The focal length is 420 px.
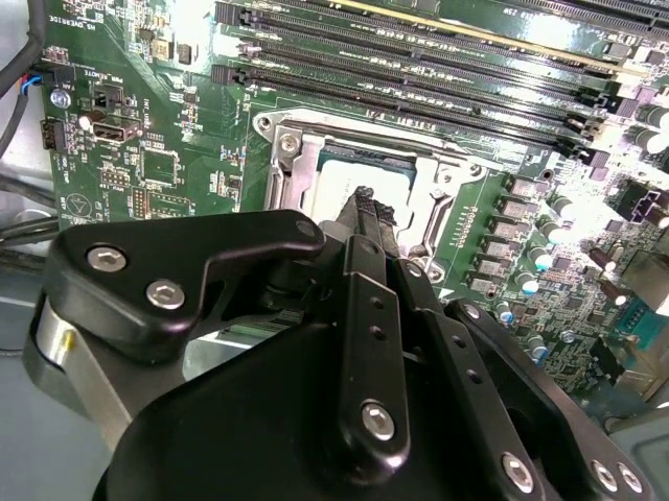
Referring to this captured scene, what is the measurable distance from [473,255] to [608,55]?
0.097 meters

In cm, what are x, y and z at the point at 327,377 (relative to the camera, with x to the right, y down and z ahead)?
(-0.1, 2.3, 7.5)

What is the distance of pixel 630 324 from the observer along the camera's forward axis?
21.2cm

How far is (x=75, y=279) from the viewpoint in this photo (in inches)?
2.65

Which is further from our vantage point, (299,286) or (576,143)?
(576,143)

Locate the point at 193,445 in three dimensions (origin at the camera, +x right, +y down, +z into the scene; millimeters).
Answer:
(-19, 26, 55)

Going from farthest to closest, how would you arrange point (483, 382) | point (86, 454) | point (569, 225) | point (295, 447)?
point (569, 225)
point (86, 454)
point (483, 382)
point (295, 447)

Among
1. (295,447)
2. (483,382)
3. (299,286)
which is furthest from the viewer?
(299,286)

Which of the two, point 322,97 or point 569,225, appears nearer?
point 322,97

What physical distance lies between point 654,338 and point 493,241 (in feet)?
0.328

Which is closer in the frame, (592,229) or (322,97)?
(322,97)

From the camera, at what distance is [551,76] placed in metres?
0.160

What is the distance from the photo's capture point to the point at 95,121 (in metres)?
0.167

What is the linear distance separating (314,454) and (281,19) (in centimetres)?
14.9

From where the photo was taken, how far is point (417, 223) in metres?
0.189

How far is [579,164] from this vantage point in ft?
0.588

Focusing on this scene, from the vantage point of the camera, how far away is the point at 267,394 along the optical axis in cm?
6.8

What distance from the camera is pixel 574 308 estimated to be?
214mm

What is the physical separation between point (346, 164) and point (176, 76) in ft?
0.259

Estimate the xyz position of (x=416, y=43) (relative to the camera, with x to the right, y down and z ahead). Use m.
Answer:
(0.032, -0.078, 0.157)

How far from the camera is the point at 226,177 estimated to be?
19.0 centimetres

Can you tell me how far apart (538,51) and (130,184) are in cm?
18.3

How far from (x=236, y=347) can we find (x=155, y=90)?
0.132 metres
